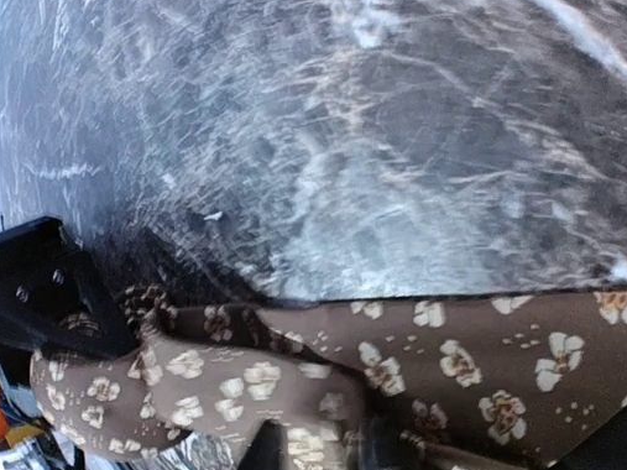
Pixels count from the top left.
In the eye-in-hand camera, how far vertically is the fabric located at (496, 385) from the gripper's approach line in meters? Roughly is fine. Up: 0.03 metres
L/R offset to the fabric located at (496, 385) from the tips in meters? Roughly is fine. Right: 0.03 metres
